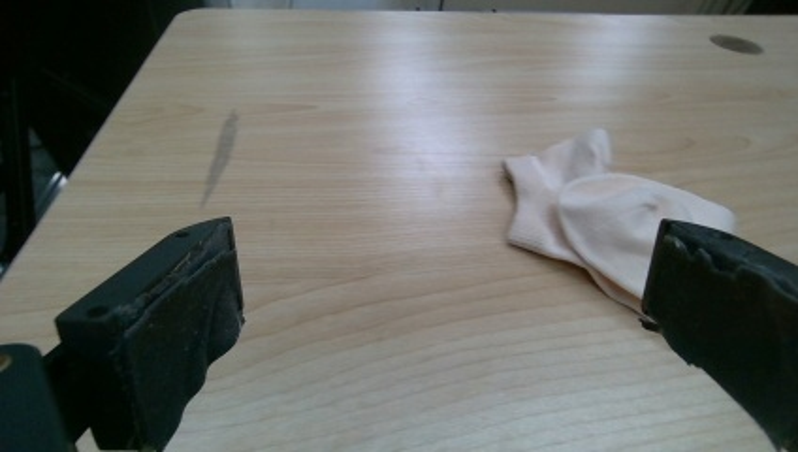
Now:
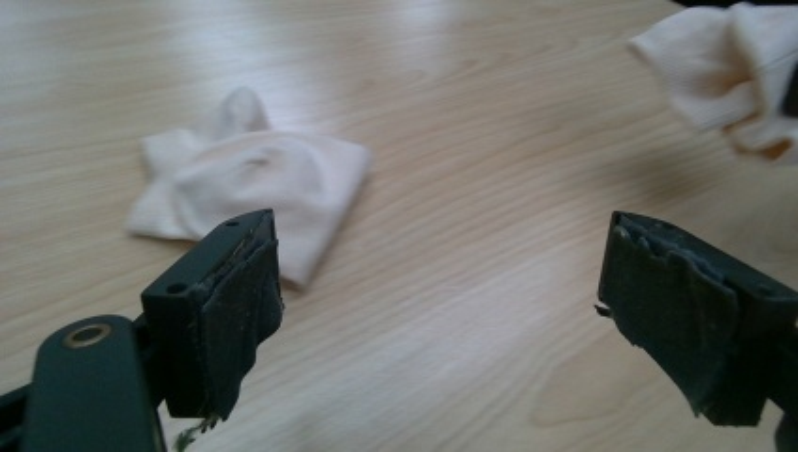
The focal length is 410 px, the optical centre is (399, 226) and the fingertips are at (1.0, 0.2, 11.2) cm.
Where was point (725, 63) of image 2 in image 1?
out of view
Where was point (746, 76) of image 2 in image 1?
out of view
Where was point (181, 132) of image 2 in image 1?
[532, 159]
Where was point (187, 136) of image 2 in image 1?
[537, 164]
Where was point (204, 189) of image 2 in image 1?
[596, 220]
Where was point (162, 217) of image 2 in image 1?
[545, 236]
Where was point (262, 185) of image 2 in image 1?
[650, 229]
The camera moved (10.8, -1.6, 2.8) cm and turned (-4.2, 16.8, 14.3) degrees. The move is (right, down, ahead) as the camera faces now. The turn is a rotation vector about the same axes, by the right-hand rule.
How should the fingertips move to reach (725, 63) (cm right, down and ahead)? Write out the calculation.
Same point in image 1: out of view, so can't triangulate
Depth by eye: about 19.2 cm
Right of the camera: about 15.5 cm
Down from the camera: about -7.7 cm
From the fingertips = (right, down, depth) - fingertips = (15.5, -7.7, 19.2) - (1.0, 0.2, 11.2) = (14.5, -7.9, 8.0) cm
Between the fingers? no
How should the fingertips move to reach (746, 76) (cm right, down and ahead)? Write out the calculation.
Same point in image 1: out of view, so can't triangulate
Depth by eye: about 18.9 cm
Right of the camera: about 16.2 cm
Down from the camera: about -7.0 cm
From the fingertips = (right, down, depth) - fingertips = (16.2, -7.0, 18.9) - (1.0, 0.2, 11.2) = (15.2, -7.2, 7.7) cm
Between the fingers? no
